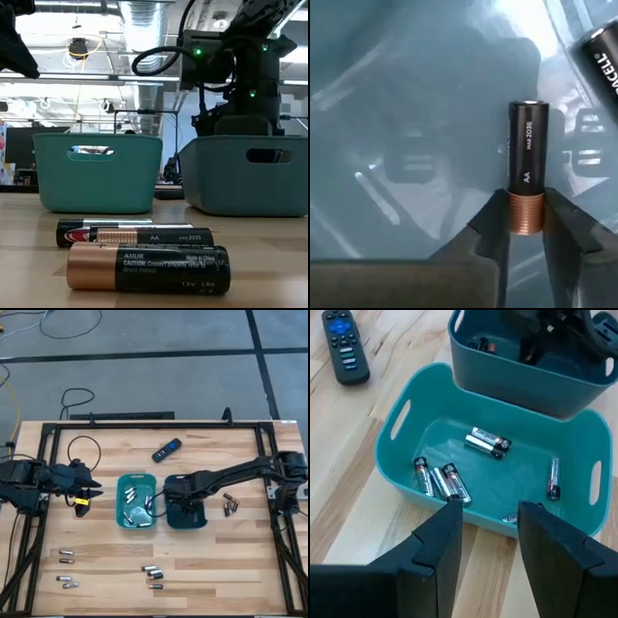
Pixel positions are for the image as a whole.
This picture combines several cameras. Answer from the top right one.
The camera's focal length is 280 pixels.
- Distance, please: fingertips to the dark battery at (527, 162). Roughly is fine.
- 0.02 metres.
